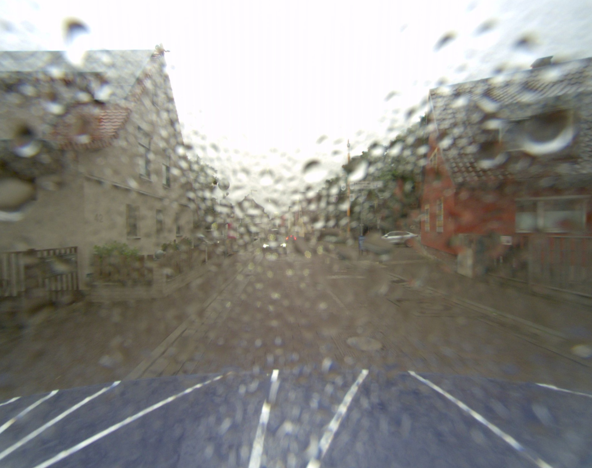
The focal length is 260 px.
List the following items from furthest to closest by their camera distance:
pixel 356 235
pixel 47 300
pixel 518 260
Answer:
1. pixel 356 235
2. pixel 518 260
3. pixel 47 300

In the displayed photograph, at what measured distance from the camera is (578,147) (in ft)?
27.6

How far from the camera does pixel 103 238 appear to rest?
6.26 metres

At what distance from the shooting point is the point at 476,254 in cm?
790

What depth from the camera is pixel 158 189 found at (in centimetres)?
956

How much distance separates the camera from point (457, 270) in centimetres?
926

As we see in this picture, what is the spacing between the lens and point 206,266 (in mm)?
9496

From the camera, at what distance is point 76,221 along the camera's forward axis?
213 inches

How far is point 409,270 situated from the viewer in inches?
461

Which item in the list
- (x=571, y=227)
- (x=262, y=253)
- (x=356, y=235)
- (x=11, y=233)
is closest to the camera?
(x=11, y=233)

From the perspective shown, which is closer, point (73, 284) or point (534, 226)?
point (73, 284)

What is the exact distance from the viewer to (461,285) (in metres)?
8.62

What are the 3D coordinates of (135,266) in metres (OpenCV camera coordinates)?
(-4.11, 0.82, 6.42)

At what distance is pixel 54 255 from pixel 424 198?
1625cm

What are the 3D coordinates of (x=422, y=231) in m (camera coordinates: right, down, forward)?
(7.32, -0.14, 16.18)

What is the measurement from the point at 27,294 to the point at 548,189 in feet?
44.1

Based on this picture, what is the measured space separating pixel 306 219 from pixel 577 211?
4510cm

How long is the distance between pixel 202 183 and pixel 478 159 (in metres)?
18.7

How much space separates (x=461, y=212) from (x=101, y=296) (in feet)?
34.8

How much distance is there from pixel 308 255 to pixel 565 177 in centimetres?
1439

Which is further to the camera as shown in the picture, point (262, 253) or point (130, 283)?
point (262, 253)

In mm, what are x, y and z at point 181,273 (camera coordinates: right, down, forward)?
(-3237, 1112, 7170)
